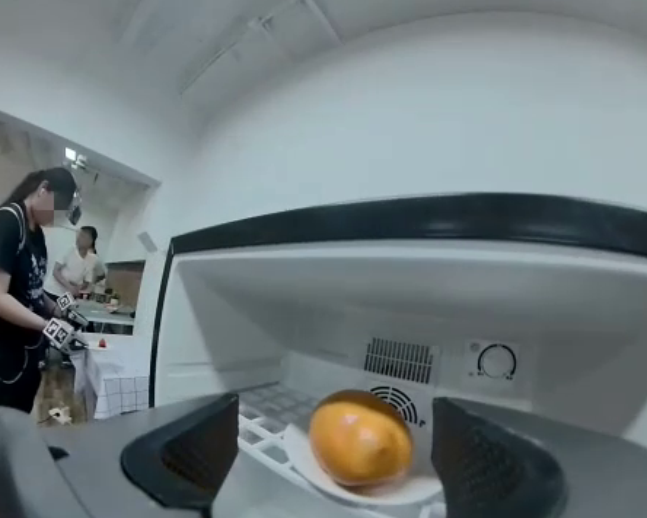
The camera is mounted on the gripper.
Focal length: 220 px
* **range offset the surface at [503, 365] behind the surface at [465, 263]:** 4.4 in
